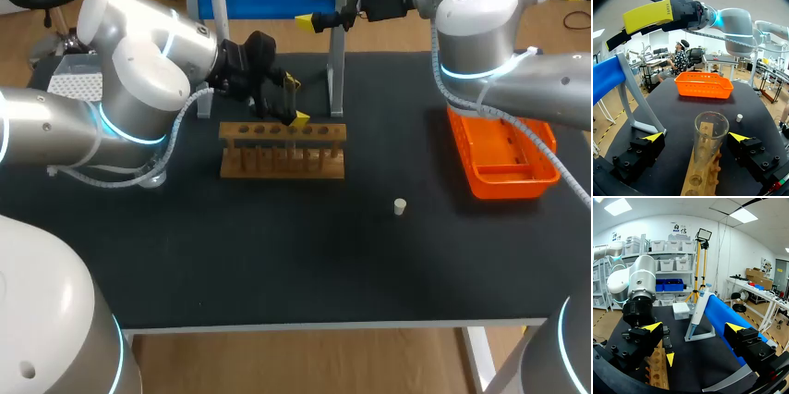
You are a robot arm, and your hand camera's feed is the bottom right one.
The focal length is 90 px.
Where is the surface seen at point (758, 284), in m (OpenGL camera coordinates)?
(2.275, 0.379, -2.255)

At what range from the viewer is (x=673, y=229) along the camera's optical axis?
1.77 m

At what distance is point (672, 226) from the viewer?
171.9 centimetres

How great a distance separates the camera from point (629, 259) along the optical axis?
67.39 inches

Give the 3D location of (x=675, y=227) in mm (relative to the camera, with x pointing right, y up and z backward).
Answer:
(-448, 1835, -1757)

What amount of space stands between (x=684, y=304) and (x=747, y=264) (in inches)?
128.18

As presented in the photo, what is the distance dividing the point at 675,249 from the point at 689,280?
1.01 metres

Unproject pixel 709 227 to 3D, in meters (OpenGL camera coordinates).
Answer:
(0.545, 2.038, -1.928)

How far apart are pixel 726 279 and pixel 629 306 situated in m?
2.48

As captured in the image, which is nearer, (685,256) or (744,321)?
(744,321)

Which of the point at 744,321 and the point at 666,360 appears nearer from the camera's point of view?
the point at 744,321

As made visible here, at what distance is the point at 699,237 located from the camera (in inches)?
53.18

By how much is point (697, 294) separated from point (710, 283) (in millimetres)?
902

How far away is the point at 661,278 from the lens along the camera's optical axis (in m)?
2.22

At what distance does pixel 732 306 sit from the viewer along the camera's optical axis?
5.335 ft

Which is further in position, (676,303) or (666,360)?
(676,303)

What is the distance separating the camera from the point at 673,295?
214.3 cm

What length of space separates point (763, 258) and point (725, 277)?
2563 millimetres

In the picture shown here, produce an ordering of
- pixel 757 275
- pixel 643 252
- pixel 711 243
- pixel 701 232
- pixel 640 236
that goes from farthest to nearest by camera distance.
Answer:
pixel 757 275, pixel 711 243, pixel 640 236, pixel 643 252, pixel 701 232

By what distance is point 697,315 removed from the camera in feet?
0.91

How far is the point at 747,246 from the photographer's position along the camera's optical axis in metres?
2.38

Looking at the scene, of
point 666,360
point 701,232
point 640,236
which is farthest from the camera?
point 640,236

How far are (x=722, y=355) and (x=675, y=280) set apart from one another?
205.0 cm
